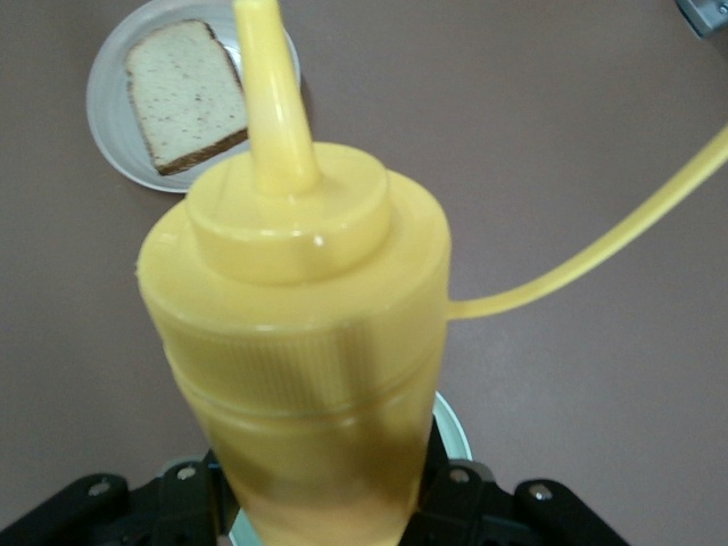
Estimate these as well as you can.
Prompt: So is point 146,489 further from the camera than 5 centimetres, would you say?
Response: yes

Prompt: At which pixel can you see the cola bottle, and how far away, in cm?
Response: can't see any cola bottle

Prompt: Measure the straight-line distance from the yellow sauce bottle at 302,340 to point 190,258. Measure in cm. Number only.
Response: 2.6

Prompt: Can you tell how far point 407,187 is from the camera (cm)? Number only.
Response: 8.9

